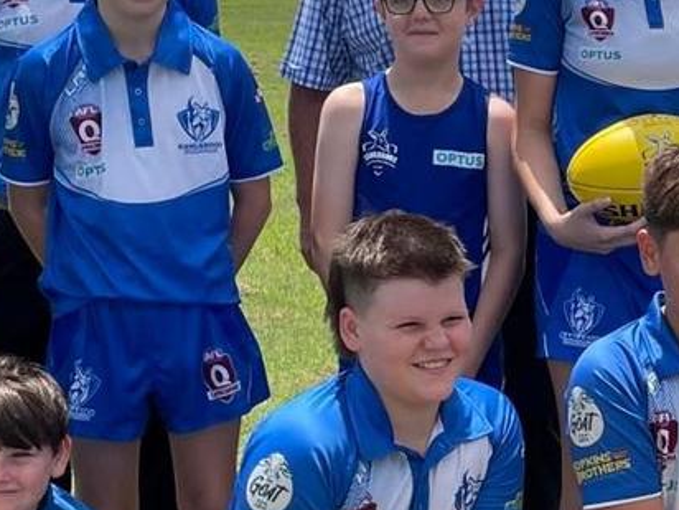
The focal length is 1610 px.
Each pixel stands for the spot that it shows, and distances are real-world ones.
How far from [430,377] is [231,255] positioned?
3.72 ft

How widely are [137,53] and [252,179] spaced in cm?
46

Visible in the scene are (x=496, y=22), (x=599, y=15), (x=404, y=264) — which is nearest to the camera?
(x=404, y=264)

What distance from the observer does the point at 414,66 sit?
4287 millimetres

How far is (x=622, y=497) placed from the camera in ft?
11.4

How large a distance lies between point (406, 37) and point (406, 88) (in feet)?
0.58

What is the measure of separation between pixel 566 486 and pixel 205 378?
3.31 feet

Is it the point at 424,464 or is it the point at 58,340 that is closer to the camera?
the point at 424,464

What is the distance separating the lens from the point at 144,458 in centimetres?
544

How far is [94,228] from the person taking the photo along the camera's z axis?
435 centimetres

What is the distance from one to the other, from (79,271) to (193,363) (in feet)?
1.25

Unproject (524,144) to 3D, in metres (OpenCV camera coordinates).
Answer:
(0.50, -0.30, 4.30)

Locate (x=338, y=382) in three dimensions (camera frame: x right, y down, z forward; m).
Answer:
(0.00, 0.28, 3.61)

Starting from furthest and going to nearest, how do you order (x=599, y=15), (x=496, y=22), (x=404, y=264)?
(x=496, y=22) > (x=599, y=15) > (x=404, y=264)

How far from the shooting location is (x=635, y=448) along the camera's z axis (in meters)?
3.49

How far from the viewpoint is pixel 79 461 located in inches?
178

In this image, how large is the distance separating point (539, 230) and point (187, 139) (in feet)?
3.23

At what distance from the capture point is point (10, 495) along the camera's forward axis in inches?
150

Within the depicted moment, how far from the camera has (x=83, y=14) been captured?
443 centimetres

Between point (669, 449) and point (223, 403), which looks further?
point (223, 403)

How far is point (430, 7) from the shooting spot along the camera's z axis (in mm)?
4158

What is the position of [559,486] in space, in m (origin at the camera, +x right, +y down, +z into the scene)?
(0.74, 0.78, 5.38)
